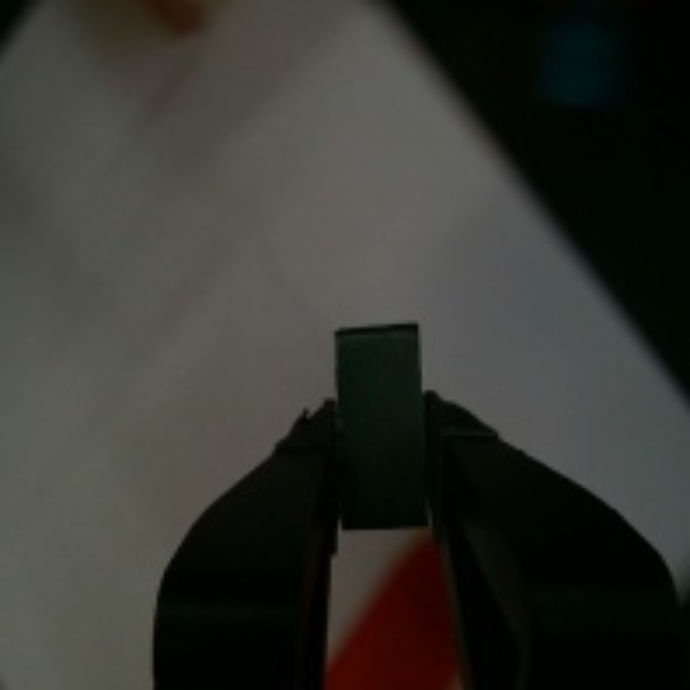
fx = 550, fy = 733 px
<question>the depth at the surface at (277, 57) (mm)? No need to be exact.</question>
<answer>212</answer>
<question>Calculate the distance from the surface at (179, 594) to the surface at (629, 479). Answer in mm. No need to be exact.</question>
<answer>181</answer>
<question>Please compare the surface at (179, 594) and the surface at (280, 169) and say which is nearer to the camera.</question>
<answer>surface at (179, 594)</answer>
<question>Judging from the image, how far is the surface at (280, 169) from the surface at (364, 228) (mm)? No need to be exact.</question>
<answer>37</answer>
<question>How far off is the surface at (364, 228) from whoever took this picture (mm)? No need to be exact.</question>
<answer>209</answer>
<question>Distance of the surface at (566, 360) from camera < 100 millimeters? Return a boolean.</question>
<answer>false</answer>
